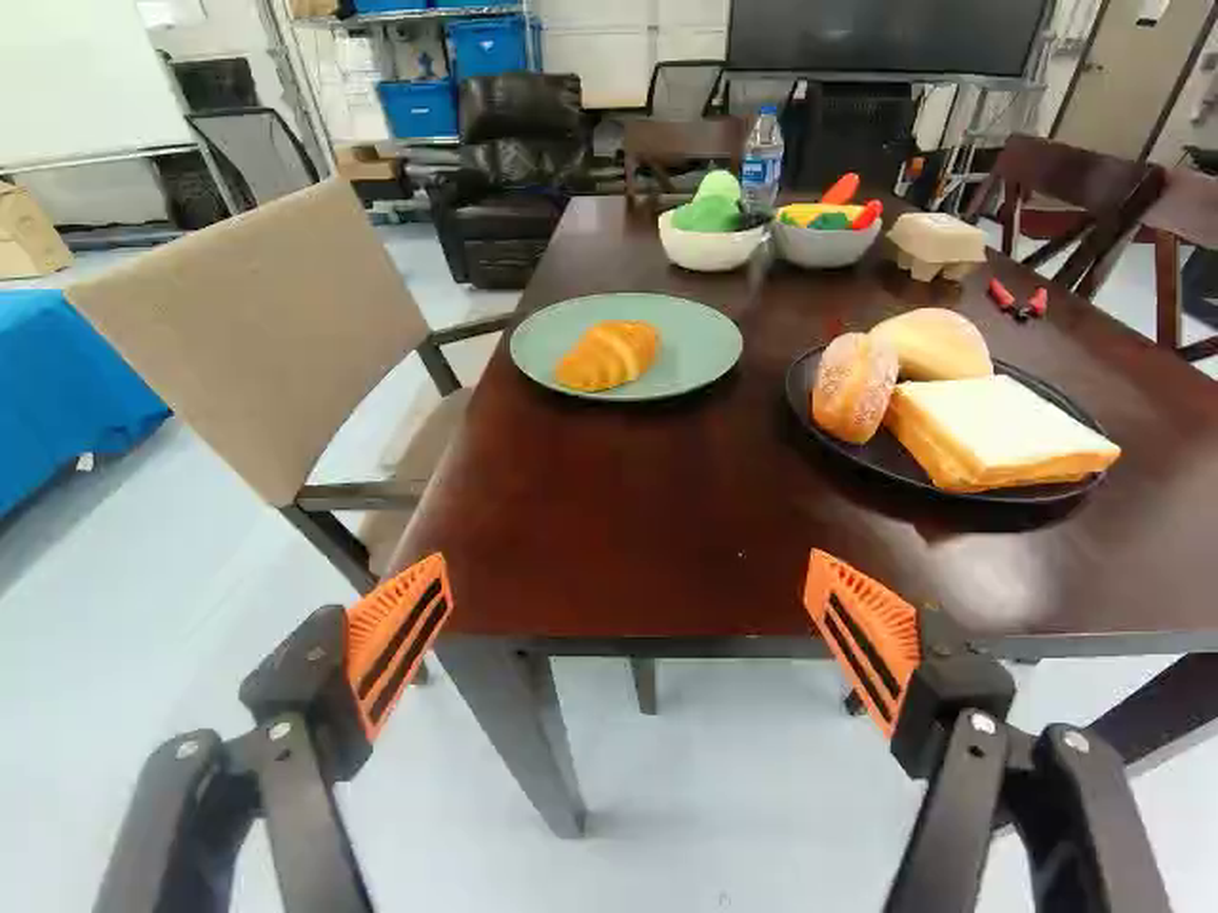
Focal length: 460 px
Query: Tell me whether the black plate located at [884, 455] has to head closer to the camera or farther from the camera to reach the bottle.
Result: farther
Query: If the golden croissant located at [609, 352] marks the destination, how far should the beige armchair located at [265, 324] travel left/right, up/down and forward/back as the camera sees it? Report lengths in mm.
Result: 402 mm right, then 55 mm down, then 74 mm back
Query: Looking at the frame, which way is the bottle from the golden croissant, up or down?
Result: up
